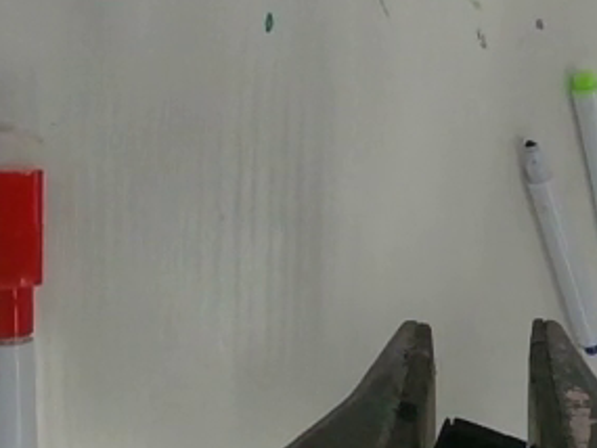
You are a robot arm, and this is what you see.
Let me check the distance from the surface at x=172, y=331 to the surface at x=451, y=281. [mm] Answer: About 90 mm
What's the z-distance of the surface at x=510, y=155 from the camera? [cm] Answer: About 28.3 cm
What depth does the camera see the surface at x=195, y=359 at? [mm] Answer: About 232 mm
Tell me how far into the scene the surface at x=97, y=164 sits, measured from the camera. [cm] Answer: About 21.3 cm
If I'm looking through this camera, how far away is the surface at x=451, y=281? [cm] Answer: About 27.6 cm
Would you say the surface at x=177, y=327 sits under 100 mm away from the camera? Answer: Nope
